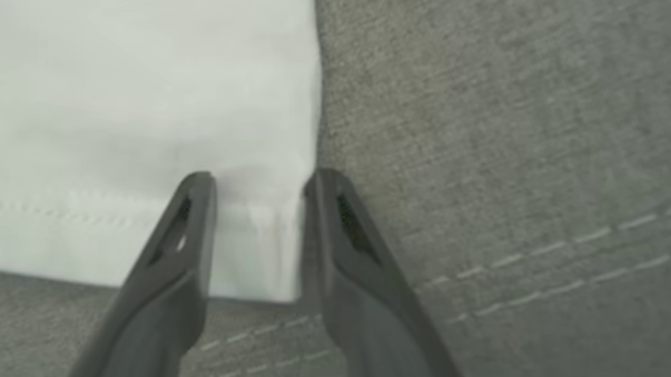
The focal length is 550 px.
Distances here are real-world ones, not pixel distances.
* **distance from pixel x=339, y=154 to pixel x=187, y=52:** 0.035 metres.
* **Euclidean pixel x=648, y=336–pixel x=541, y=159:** 0.031 metres.
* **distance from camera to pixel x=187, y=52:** 0.100 metres.
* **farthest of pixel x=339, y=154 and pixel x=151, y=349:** Pixel x=339, y=154.
